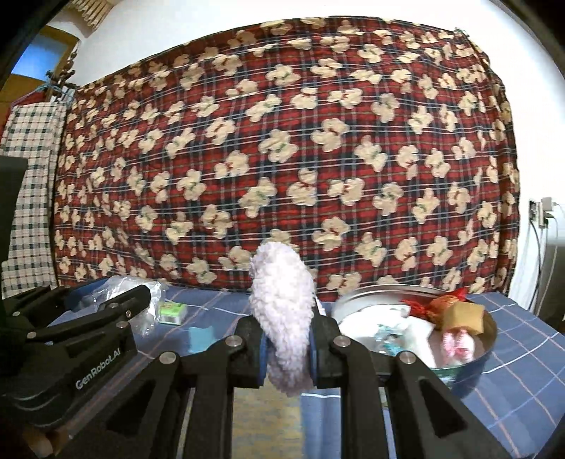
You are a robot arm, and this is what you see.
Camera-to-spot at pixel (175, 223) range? 47.5 centimetres.
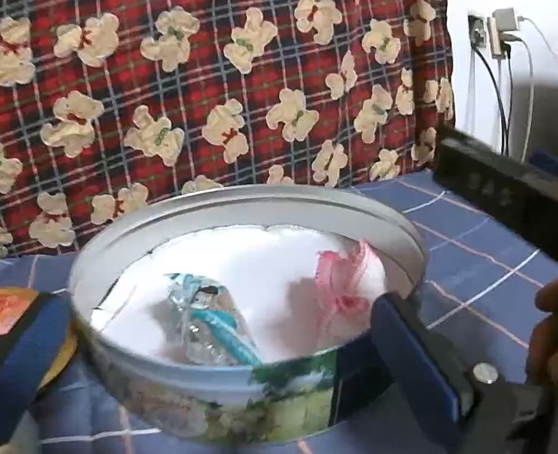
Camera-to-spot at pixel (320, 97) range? 48.5 centimetres.
